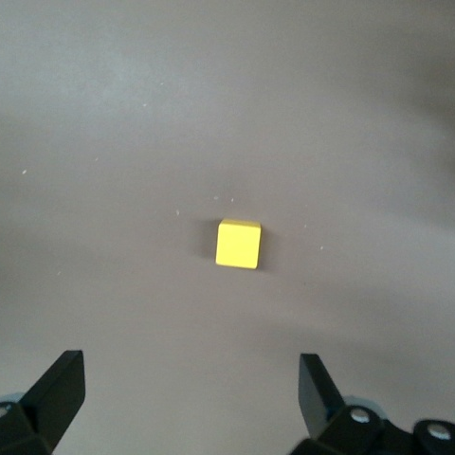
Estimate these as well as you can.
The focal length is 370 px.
Relative to the jaws, the side-to-side position of the yellow block is 37 mm right.
The up/down move of the end effector in its own frame that lines it up with the yellow block is 19 mm up.
